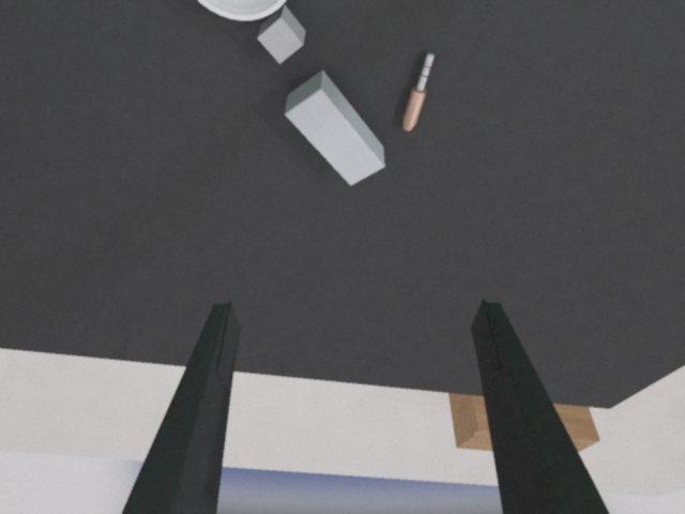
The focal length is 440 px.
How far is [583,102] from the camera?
36.9 centimetres

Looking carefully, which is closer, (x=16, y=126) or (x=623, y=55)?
(x=623, y=55)

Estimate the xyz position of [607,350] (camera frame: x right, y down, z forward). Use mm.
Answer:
(412, 146, 687)

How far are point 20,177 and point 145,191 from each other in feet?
0.392

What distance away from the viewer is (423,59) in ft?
1.128

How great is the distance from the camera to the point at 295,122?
353mm

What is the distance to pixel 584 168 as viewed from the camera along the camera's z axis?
1.383 ft

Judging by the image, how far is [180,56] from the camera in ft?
1.130

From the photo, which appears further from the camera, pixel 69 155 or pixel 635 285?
pixel 635 285

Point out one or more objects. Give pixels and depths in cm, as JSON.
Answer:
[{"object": "block", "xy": [282, 34], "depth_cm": 30.9}, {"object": "plug", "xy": [417, 95], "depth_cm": 35.4}]

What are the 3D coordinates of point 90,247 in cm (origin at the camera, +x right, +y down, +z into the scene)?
(-29.6, -1.1, 51.9)

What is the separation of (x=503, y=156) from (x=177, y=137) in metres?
0.301

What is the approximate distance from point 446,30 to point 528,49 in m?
0.066

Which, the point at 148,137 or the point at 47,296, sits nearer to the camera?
the point at 148,137

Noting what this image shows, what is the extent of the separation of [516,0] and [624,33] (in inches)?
3.51

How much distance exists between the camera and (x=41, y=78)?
0.360 meters

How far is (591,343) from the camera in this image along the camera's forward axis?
0.670 m

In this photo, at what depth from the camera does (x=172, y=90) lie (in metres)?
0.366
